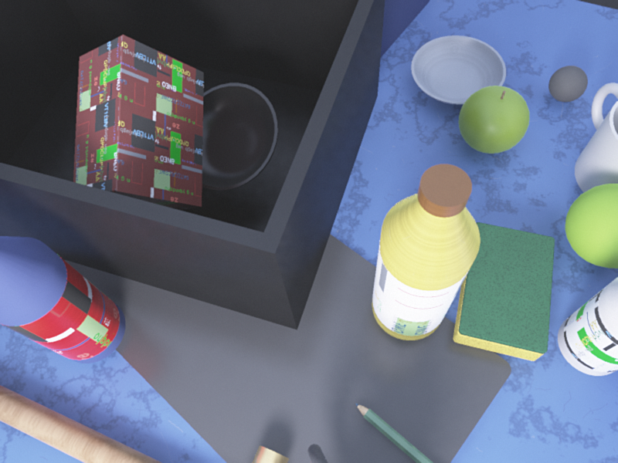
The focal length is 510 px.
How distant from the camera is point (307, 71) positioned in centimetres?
59.4

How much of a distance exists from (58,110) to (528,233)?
1.826 feet

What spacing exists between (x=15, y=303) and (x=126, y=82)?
0.609ft

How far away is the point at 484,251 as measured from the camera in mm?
473

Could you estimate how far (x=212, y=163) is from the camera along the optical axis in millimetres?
523

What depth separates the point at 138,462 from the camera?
415 millimetres

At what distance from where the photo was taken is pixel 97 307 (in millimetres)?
439

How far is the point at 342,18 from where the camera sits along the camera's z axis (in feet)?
1.68

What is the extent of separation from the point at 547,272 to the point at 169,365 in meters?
0.36

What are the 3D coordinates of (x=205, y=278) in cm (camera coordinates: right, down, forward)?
(-8.7, 4.0, 43.2)

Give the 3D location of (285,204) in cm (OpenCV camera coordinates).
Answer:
(-1.6, -1.8, 34.9)

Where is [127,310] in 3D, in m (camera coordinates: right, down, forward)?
(-0.179, 0.078, 0.503)

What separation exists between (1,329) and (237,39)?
395mm

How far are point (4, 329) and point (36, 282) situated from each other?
0.19 m

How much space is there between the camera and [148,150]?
1.368 feet

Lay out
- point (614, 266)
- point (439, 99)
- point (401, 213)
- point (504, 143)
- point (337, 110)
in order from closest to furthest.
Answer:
1. point (401, 213)
2. point (337, 110)
3. point (614, 266)
4. point (504, 143)
5. point (439, 99)

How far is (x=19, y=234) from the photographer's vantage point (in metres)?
0.50

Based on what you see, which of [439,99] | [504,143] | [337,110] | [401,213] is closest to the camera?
[401,213]

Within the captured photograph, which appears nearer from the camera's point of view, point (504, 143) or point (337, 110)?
point (337, 110)

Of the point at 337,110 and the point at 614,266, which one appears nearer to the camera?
the point at 337,110

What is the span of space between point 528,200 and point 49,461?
20.47 inches

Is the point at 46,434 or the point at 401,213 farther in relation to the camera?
the point at 46,434

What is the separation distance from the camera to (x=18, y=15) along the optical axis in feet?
1.83
